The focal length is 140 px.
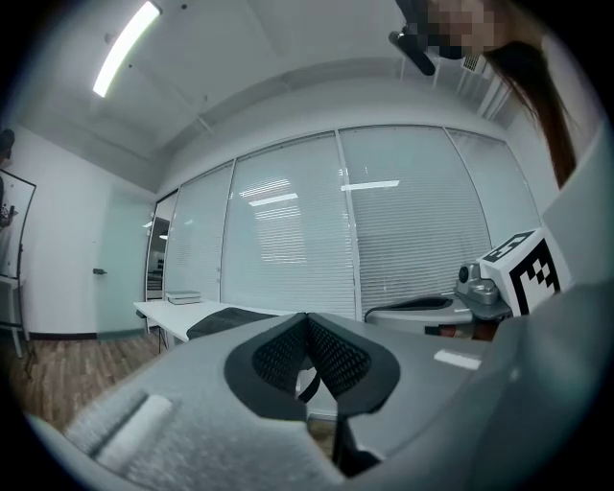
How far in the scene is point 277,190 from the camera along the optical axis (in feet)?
3.94

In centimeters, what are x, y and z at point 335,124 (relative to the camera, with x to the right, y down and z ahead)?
(28.1, -119.4, 119.6)

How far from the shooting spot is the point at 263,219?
3.858 feet

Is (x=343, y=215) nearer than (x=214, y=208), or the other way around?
(x=343, y=215)

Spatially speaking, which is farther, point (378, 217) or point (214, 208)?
point (214, 208)

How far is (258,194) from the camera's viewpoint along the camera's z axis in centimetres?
125.0

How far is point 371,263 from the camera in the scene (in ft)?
2.90

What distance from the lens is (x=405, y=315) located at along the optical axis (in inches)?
4.33

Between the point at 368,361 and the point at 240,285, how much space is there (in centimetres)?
124.3

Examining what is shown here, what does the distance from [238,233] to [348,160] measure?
113.8 centimetres

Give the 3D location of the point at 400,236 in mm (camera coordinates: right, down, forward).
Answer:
(622, -45, 868)

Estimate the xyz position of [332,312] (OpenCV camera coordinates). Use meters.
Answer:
(0.165, 0.454, 0.889)

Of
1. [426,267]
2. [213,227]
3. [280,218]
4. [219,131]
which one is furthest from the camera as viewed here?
[219,131]

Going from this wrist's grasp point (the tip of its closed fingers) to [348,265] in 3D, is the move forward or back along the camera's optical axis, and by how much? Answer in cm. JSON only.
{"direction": "forward", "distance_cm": 81.7}

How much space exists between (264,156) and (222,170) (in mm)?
607

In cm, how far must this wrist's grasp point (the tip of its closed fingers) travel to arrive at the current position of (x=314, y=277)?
87.9

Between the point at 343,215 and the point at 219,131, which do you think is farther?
the point at 219,131

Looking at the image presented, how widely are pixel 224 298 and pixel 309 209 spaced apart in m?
1.06

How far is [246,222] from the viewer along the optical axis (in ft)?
4.00

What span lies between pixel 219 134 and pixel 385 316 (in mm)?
2796

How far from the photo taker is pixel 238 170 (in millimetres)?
1414

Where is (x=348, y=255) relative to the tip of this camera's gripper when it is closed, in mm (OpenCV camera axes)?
(268, 30, 830)

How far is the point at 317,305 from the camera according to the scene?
3.032 ft

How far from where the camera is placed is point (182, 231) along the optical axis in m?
1.49

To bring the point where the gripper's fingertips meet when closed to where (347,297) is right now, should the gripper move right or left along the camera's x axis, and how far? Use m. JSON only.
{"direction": "right", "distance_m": 0.254}

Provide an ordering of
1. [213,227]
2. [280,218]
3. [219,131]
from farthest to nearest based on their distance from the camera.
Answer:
[219,131], [213,227], [280,218]

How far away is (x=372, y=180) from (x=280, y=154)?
91.1cm
